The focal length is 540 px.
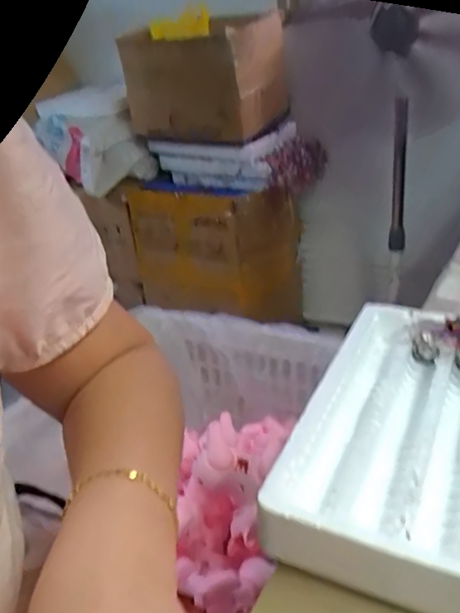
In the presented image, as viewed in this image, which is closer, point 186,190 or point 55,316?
point 55,316

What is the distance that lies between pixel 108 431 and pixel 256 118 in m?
1.237

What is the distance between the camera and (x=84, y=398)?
0.318 m

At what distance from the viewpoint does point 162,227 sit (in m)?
1.502

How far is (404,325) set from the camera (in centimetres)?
44.8

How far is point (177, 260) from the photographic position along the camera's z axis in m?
1.508

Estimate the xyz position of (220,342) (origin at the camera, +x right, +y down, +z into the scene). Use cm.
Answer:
(-2.0, 8.0, 119.2)

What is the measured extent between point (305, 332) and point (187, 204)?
55.0cm

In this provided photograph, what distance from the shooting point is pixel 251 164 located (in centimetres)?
139.4

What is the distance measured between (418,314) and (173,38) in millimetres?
1092

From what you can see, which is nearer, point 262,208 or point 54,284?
point 54,284

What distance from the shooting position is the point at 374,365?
43.2 centimetres

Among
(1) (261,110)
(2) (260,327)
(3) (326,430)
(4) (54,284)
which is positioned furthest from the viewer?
(1) (261,110)

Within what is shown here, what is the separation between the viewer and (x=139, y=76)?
4.460 feet

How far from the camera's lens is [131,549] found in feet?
0.625

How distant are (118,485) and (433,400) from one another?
227mm

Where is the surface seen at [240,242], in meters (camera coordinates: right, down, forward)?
(0.028, -0.167, 1.415)

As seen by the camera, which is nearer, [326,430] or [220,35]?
[326,430]

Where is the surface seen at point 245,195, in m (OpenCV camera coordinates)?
(0.040, -0.280, 1.366)

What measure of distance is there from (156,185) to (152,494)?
54.08 inches

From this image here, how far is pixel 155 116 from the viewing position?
4.517ft

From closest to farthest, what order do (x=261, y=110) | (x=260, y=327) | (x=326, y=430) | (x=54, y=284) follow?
(x=54, y=284) → (x=326, y=430) → (x=260, y=327) → (x=261, y=110)

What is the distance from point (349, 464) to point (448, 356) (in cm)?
13.8
